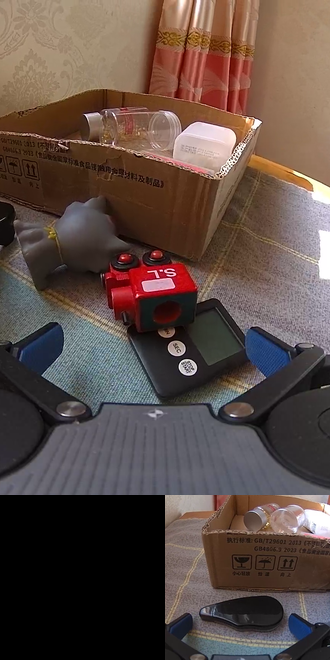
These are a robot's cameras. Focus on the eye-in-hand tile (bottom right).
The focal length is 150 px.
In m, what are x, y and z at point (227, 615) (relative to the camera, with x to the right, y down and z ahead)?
(-0.020, 0.038, 0.142)

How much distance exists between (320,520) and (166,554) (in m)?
0.29

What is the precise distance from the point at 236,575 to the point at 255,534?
0.06m

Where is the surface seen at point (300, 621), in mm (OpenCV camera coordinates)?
(44, 36, 113)

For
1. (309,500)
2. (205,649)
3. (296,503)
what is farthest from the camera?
(309,500)

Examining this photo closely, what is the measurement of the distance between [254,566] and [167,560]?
149mm

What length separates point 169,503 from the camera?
1.099 ft

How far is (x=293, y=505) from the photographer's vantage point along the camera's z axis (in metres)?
0.27

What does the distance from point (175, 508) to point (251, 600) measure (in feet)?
1.29

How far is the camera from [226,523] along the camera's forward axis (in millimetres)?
248

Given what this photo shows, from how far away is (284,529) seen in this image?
9.51 inches

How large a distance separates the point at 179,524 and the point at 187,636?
0.989 ft

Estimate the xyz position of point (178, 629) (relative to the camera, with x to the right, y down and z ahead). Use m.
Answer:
(-0.056, 0.042, 0.105)

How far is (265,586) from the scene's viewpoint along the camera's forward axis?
178 mm

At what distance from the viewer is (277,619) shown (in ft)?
0.46

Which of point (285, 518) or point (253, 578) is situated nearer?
point (253, 578)

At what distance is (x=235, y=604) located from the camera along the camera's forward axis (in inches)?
5.83

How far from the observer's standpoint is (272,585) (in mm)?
177

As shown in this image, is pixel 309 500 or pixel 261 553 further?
pixel 309 500

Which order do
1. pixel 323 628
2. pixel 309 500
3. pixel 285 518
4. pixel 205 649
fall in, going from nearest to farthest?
1. pixel 323 628
2. pixel 205 649
3. pixel 285 518
4. pixel 309 500

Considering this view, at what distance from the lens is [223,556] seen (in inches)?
5.80

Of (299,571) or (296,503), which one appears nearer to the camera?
(299,571)

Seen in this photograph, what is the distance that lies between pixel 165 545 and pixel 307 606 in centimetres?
26.0
